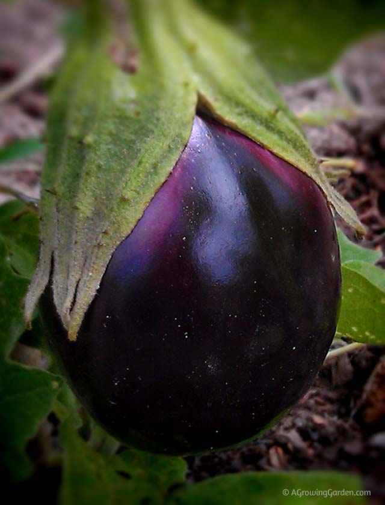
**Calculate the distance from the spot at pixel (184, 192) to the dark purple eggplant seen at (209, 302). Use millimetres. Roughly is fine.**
37 mm

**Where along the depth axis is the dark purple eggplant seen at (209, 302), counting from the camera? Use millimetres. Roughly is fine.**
376 mm

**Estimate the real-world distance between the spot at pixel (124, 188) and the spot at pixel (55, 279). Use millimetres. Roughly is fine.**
39 mm

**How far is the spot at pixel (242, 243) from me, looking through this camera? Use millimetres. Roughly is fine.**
381 mm

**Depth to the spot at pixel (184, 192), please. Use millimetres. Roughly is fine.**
386 mm

